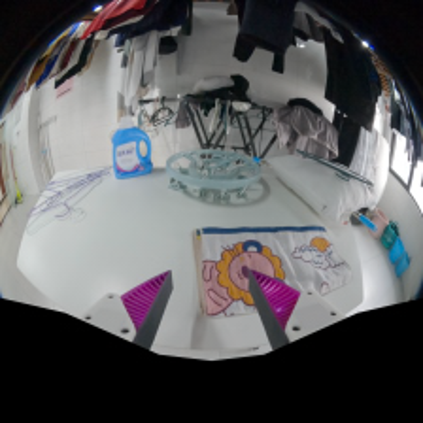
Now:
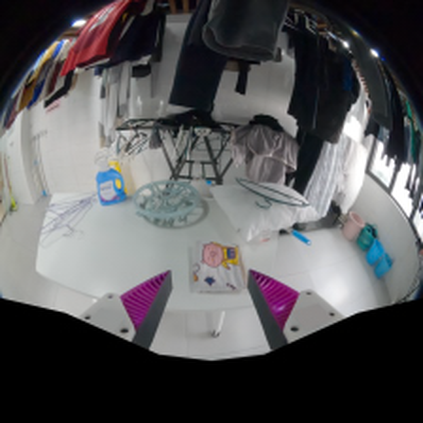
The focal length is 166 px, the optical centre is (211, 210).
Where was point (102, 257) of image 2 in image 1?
[114, 250]
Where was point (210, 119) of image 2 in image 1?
[246, 98]
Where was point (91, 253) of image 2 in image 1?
[94, 243]
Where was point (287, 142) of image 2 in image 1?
[329, 126]
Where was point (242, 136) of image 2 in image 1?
[285, 115]
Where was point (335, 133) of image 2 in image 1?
[370, 120]
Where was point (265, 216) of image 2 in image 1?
[348, 190]
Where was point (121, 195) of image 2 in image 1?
[146, 165]
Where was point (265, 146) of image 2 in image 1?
[309, 126]
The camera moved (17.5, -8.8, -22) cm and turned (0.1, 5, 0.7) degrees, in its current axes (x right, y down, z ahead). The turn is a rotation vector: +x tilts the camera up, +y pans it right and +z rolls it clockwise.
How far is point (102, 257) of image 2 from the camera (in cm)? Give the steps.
In image 1: (114, 250)
Lens distortion: too large to triangulate
Depth by eye ≈ 49.3 cm
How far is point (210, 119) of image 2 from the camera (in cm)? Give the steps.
In image 1: (246, 98)
Lens distortion: too large to triangulate
Depth by eye ≈ 125.9 cm
